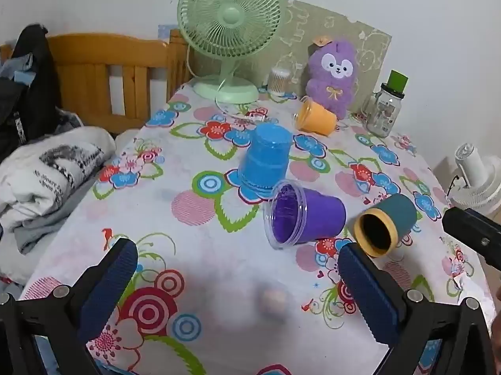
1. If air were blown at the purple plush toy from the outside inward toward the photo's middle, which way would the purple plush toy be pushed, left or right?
left
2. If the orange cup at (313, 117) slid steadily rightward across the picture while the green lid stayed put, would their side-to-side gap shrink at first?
yes
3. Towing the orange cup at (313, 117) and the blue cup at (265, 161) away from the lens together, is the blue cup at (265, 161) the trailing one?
yes
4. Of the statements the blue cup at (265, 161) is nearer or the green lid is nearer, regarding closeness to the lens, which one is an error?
the green lid is nearer
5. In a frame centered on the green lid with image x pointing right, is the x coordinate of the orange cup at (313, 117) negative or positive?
negative
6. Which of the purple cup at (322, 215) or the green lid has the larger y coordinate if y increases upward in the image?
the green lid
